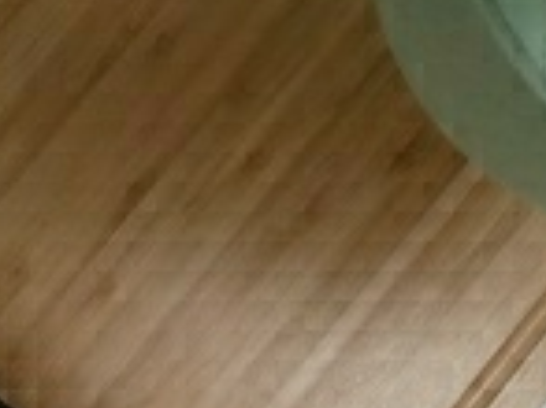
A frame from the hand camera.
Q1. At which pixel can you see the wooden cutting board, and how far away, in cm? If something is missing from the image, reply "none".
A1. (154, 198), 45.3 cm

Q2. Give me the direct distance from pixel (165, 198) to pixel (313, 209). Tell me briefly.
A2. About 5.9 cm apart.

